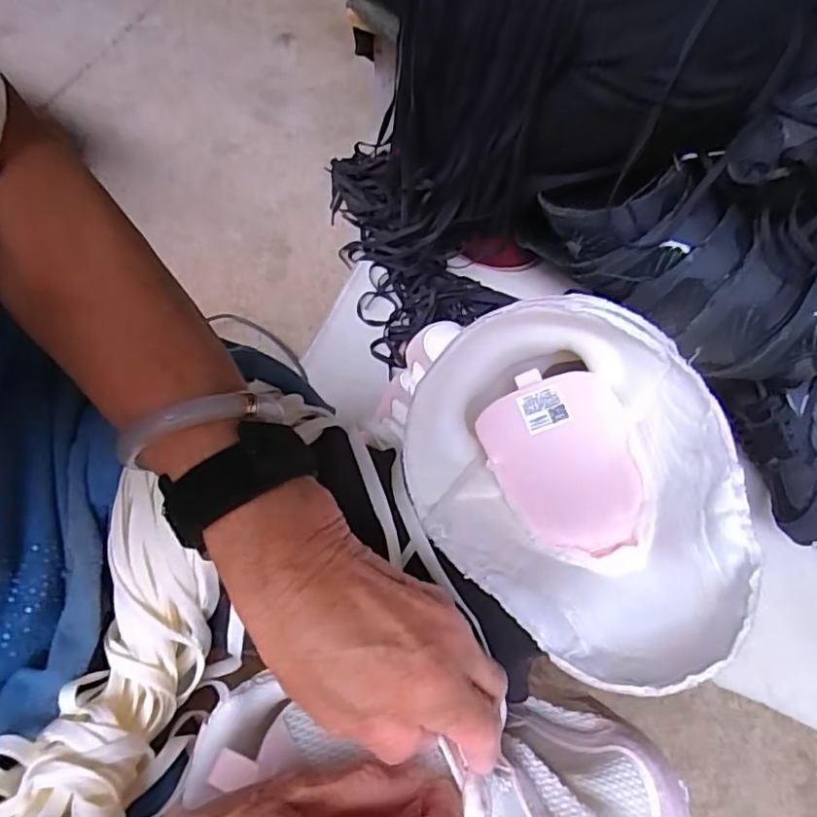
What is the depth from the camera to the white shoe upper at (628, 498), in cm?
30.6
